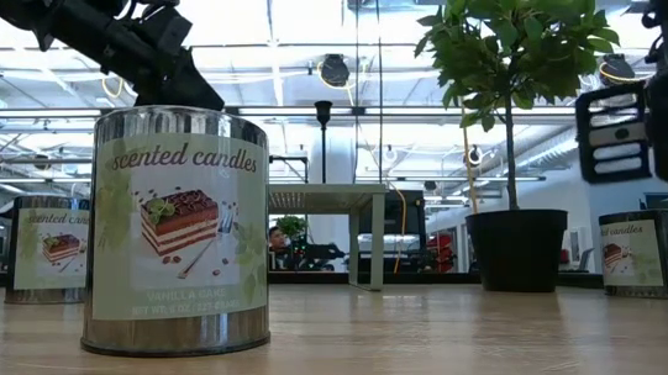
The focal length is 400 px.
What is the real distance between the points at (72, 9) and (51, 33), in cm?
3.8
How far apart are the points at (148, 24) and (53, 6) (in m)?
0.10
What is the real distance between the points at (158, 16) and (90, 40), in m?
0.09
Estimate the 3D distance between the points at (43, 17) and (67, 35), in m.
0.03
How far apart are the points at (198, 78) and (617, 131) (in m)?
0.42
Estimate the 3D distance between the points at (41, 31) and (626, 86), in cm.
52.8
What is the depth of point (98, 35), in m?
0.46
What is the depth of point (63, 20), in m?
0.44
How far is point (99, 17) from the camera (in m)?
0.46
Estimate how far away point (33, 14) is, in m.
0.46
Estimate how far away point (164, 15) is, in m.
0.49
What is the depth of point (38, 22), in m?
0.44
